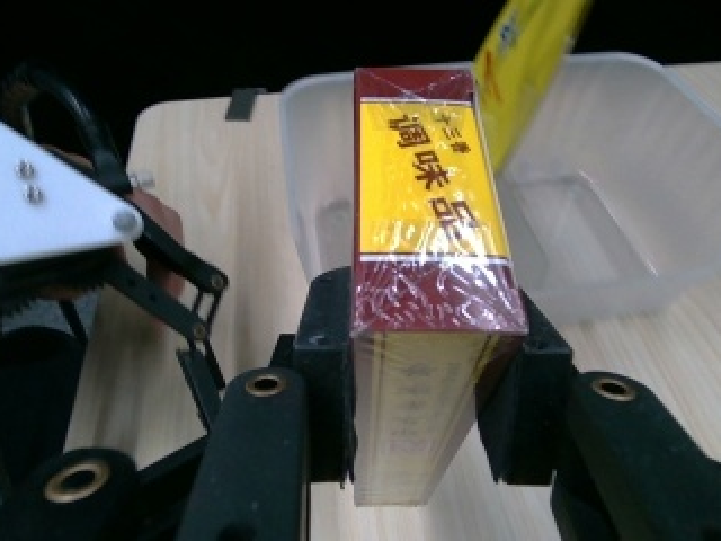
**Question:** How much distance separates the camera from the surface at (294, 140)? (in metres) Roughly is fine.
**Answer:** 0.28 metres.

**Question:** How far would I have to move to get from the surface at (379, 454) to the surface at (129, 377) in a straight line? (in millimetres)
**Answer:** 207 millimetres.

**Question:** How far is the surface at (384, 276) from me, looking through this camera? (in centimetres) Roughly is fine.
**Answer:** 7 centimetres.

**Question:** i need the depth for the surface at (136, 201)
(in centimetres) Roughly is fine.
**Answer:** 22 centimetres.

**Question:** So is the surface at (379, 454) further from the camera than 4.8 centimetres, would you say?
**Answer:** Yes.

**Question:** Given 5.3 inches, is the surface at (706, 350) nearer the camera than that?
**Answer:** No.

